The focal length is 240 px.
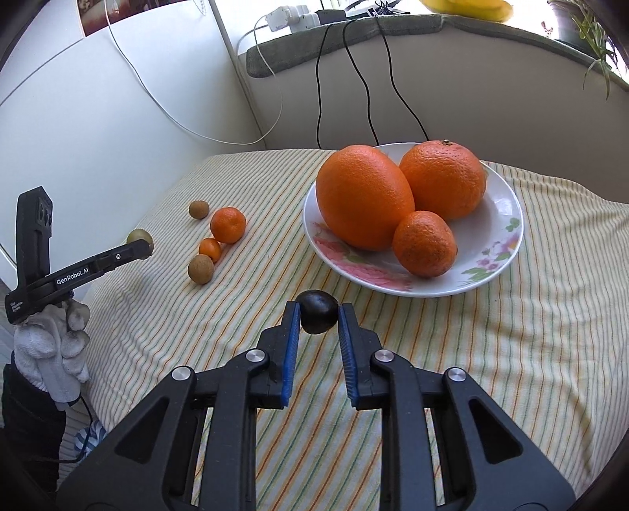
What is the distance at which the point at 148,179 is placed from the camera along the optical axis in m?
0.360

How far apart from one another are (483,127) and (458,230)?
30.0 centimetres

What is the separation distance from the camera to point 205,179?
0.372m

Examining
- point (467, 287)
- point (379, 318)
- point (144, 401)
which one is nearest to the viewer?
point (144, 401)

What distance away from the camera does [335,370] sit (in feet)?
0.427

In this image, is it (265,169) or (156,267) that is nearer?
(156,267)

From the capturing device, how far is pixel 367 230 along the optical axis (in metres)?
0.147

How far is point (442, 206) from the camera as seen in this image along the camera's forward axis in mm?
153

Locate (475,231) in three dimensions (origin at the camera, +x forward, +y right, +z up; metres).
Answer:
(0.154, 0.121, 0.013)

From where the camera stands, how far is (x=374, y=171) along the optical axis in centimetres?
13.7

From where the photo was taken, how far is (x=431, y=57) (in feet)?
0.856

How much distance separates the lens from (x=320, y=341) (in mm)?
145

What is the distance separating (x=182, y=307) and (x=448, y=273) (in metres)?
0.215

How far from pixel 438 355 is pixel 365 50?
43.0 cm

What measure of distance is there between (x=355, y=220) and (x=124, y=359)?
9.80 inches

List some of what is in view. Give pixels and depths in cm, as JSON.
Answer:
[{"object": "mandarin", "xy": [425, 244], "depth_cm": 11.6}, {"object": "small dark plum", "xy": [319, 311], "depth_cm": 11.9}, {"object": "white flowered plate", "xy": [499, 252], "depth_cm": 12.2}]

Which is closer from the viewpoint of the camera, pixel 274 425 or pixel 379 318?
pixel 274 425

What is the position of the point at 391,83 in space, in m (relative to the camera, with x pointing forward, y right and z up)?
(0.325, 0.127, 0.279)
